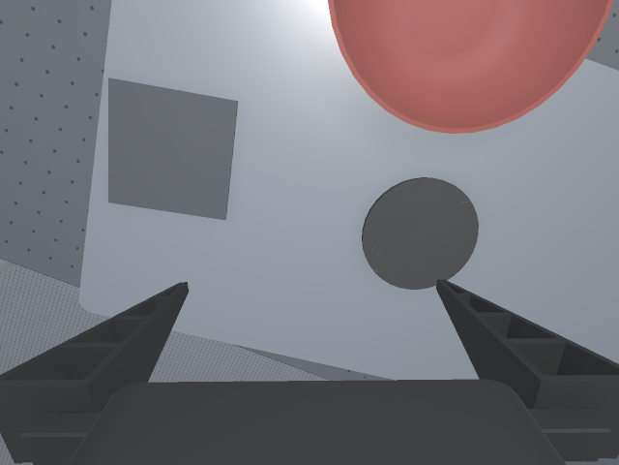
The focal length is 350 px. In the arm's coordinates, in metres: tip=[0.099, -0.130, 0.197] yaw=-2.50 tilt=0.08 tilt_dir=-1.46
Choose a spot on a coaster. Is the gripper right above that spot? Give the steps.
Coaster: pixel (420, 232)
Where the gripper would land: (303, 206)
Gap right in the picture ≈ 0.090 m
Gap up in the picture ≈ -0.023 m
Picture right, in the arm's axes = (cos(yaw), sin(yaw)) = (cos(-2.50), sin(-2.50)) = (-0.801, -0.598)
Picture up, in the arm's axes = (-sin(yaw), cos(yaw)) = (0.598, -0.801)
Move = gap right × picture right + gap up × picture up = 0.090 × (-0.801, -0.598) + (-0.023) × (0.598, -0.801) = (-0.086, -0.035) m
New position = tip + move = (0.099, -0.130) + (-0.086, -0.035) = (0.013, -0.165) m
Length of the move = √((-0.086)² + (-0.035)²) = 0.093 m
Lined up (within 0.02 m)? 0.093 ≥ 0.02, so no
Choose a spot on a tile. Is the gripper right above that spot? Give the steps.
Tile: pixel (169, 149)
Where the gripper would land: (303, 206)
Gap right in the picture ≈ -0.093 m
Gap up in the picture ≈ 0.044 m
Picture right, in the arm's axes = (cos(yaw), sin(yaw)) = (cos(-2.50), sin(-2.50)) = (-0.801, -0.598)
Picture up, in the arm's axes = (-sin(yaw), cos(yaw)) = (0.598, -0.801)
Move = gap right × picture right + gap up × picture up = -0.093 × (-0.801, -0.598) + 0.044 × (0.598, -0.801) = (0.101, 0.020) m
New position = tip + move = (0.099, -0.130) + (0.101, 0.020) = (0.200, -0.110) m
Length of the move = √(0.101² + 0.020²) = 0.103 m
Lined up (within 0.02 m)? 0.103 ≥ 0.02, so no
